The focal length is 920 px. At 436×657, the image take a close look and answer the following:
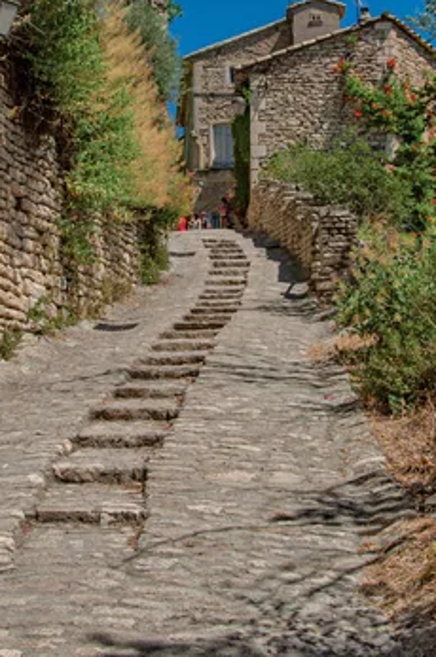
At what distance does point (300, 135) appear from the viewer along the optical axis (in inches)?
1025

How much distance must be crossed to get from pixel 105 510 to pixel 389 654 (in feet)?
6.04

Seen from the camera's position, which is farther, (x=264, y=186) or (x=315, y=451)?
(x=264, y=186)

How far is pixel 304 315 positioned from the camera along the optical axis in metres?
11.9

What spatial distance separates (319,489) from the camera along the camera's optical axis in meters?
5.27

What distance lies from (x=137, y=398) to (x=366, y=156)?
39.6 feet

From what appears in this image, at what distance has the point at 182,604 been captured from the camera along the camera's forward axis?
374cm

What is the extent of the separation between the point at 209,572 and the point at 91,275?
27.3ft

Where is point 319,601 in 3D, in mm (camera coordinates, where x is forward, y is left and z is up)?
(3900, -405, -1096)

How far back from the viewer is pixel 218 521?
470cm

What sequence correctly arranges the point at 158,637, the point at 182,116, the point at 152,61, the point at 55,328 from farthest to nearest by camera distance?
the point at 182,116 → the point at 152,61 → the point at 55,328 → the point at 158,637

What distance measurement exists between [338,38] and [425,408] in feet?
71.3

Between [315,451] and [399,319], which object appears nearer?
[315,451]

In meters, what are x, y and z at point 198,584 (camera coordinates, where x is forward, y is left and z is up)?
(3.96, 0.09, -1.06)

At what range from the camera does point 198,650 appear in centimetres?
335

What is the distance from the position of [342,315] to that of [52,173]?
3930 millimetres

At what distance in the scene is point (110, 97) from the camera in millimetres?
10583

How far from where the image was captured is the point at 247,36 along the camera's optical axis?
34340 mm

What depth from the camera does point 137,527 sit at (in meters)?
4.75

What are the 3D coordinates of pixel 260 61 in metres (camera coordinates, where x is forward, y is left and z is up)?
(26.09, -1.25, 7.70)

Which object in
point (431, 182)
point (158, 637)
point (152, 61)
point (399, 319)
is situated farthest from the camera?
point (152, 61)

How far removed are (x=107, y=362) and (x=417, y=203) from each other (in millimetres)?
8097

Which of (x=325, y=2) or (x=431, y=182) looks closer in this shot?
(x=431, y=182)
